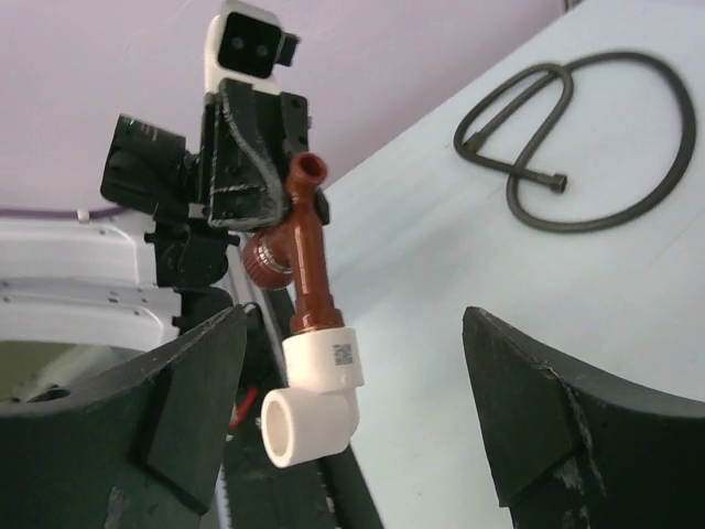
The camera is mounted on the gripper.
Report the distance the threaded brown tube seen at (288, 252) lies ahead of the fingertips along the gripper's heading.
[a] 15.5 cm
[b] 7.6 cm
[b] 7.6 cm
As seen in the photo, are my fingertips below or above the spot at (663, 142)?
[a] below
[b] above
[a] below
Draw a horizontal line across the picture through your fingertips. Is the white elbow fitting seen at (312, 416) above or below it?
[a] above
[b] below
[b] below
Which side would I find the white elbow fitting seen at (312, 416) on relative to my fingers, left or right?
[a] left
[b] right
[a] left
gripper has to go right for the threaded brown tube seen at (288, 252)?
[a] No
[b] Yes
[a] No
